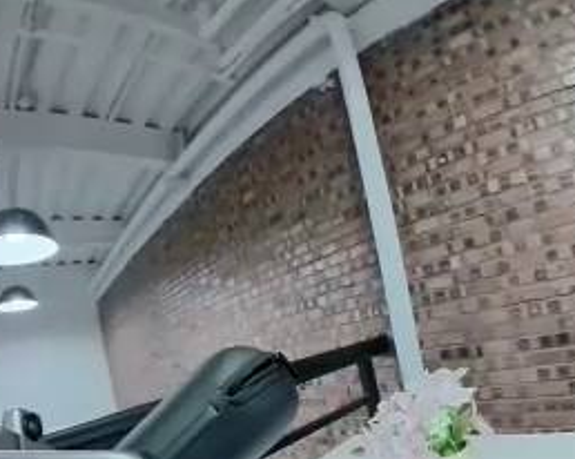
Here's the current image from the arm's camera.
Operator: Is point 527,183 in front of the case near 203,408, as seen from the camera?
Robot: Nope
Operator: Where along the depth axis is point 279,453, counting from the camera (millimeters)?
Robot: 1869
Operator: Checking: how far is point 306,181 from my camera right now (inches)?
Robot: 73.6
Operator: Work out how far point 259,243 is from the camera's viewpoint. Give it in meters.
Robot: 2.133
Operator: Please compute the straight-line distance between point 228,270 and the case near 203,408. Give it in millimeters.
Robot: 2281
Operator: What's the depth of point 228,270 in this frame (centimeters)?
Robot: 237.8
